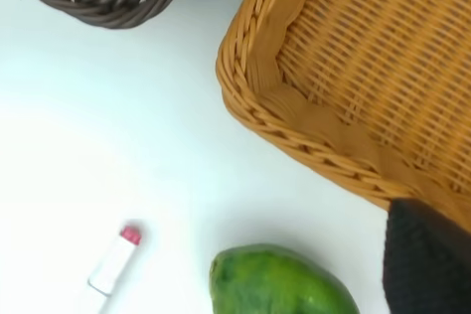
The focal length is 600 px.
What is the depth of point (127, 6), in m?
0.274
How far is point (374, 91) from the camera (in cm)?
35.0
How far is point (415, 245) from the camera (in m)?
0.104
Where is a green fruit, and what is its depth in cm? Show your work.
Location: (281, 285)
Opposite edges: (210, 278), (336, 278)
Size in the image = 336 - 210 = 126 px
Actual size ≈ 6.6 cm
Distance = focal length * actual size / size in the image = 600 * 6.6 / 126 = 31.4 cm
